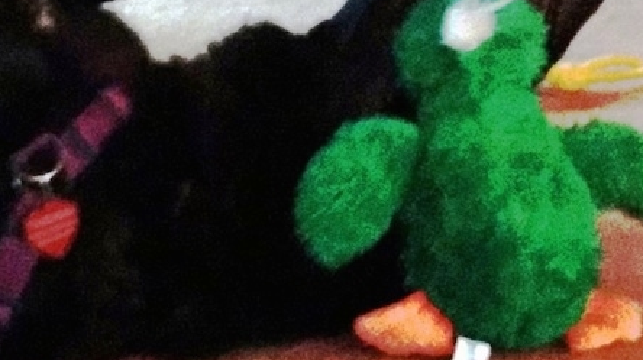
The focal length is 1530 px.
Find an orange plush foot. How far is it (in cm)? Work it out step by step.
Pixel: (407, 328)
Endpoints: (354, 324), (452, 331)
Size in pixels = sqrt((452 - 354)^2 + (331 - 324)^2) = 98 px
Real size: about 4.7 cm
Depth = focal length * real size / size in pixels = 1530 * 4.7 / 98 = 73.4 cm
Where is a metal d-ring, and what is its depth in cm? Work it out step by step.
Pixel: (39, 162)
Endpoints: (16, 187), (60, 139)
Size in pixels = sqrt((60 - 16)^2 + (187 - 139)^2) = 65 px
Real size: about 3.1 cm
Depth = focal length * real size / size in pixels = 1530 * 3.1 / 65 = 73.0 cm
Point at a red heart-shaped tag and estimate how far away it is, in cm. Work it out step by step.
Pixel: (52, 227)
Endpoints: (39, 253), (65, 200)
Size in pixels = sqrt((65 - 39)^2 + (253 - 200)^2) = 59 px
Real size: about 2.8 cm
Depth = focal length * real size / size in pixels = 1530 * 2.8 / 59 = 72.6 cm
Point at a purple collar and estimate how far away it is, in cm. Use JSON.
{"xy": [39, 216], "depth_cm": 71.9}
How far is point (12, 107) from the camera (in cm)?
72.6
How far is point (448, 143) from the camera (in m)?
0.714
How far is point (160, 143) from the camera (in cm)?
76.2
